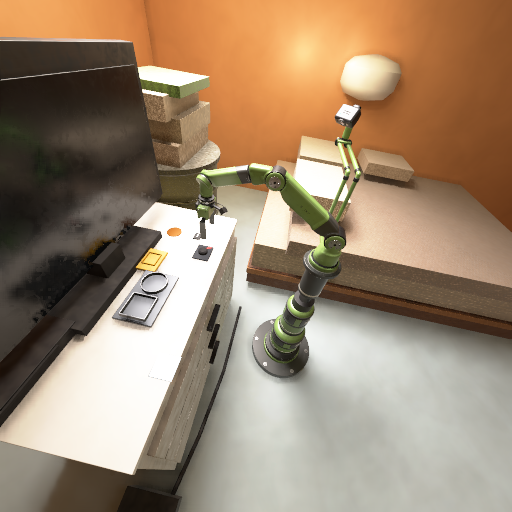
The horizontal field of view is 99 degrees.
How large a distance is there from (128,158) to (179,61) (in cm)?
226.6

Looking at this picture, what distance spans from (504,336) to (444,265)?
1.035 metres

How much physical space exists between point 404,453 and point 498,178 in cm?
317.8

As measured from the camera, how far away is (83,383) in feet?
2.165

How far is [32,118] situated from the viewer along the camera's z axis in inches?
21.13

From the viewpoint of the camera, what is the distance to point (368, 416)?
4.560 feet

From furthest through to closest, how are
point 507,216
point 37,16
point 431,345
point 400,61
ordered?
point 507,216
point 400,61
point 431,345
point 37,16

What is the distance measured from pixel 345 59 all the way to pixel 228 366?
9.651 ft

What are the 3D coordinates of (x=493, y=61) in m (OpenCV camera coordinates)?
(2.142, -1.754, 1.968)

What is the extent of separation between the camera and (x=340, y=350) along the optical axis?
1.672 metres

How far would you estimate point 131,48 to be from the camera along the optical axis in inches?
31.51

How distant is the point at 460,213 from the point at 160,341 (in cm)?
284.7

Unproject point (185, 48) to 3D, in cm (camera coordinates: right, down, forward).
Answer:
(-73.6, -216.5, 227.7)

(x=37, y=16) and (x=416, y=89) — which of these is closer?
(x=37, y=16)

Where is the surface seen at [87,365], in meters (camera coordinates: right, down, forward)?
(-0.536, 0.348, 0.694)

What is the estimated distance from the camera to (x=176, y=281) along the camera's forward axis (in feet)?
3.086

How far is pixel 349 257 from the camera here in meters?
1.553

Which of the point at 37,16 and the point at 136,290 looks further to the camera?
the point at 37,16

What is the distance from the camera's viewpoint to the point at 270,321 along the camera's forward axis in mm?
1716

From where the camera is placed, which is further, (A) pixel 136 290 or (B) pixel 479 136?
(B) pixel 479 136

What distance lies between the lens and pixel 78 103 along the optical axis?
642 mm

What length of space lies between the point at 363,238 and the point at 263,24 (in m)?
2.219

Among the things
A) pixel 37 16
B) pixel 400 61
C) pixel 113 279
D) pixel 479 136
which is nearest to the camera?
pixel 113 279
